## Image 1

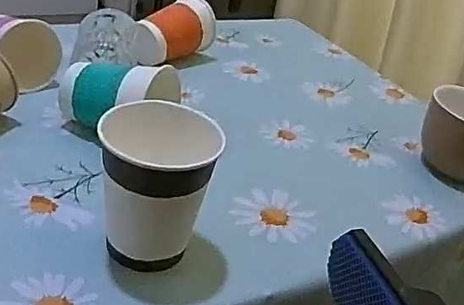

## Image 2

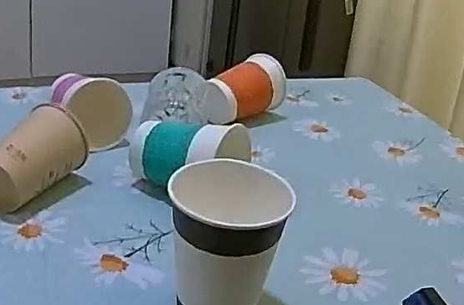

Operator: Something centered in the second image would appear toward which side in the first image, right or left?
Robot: left
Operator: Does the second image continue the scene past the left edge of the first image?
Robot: yes
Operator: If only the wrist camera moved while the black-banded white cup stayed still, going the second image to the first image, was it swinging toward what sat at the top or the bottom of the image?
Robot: the bottom
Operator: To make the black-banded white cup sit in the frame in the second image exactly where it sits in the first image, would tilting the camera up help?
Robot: no
